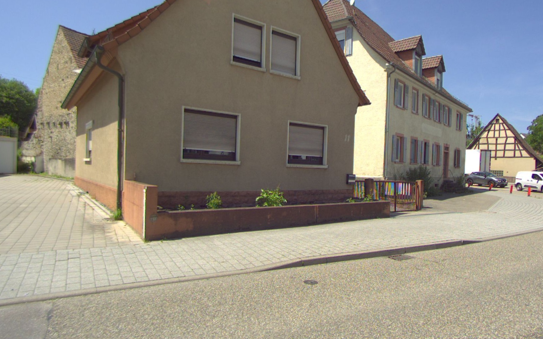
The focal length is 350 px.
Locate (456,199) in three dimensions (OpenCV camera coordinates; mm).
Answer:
(10078, 1574, 18646)

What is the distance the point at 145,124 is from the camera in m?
8.95

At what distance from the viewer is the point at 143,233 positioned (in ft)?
21.8

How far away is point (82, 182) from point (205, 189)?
7.10 m

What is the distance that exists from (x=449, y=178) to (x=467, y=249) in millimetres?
23067

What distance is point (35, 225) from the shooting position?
24.0ft

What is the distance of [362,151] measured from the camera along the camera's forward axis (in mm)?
20143

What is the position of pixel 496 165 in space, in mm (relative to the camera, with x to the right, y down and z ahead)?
(29678, -464, 45123)

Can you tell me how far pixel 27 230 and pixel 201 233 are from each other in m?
3.28

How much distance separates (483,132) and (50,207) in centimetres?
5047

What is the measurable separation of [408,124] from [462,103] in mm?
13624

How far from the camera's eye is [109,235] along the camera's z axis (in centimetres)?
687

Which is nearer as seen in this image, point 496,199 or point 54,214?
point 54,214

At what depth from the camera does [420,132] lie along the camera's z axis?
23702 millimetres

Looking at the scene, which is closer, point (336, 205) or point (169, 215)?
point (169, 215)

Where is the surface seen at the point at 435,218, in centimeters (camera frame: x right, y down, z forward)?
(533, 154, 1119)

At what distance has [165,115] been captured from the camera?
9240 millimetres

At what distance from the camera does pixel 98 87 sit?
11467mm

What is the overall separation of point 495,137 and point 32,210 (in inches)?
2005

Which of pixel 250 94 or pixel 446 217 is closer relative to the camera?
pixel 250 94

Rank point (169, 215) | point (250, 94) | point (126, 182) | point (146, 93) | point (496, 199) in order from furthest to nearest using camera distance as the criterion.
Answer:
1. point (496, 199)
2. point (250, 94)
3. point (146, 93)
4. point (126, 182)
5. point (169, 215)

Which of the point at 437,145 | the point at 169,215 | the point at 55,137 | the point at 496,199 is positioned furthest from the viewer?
the point at 437,145

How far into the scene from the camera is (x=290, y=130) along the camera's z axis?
11720 mm
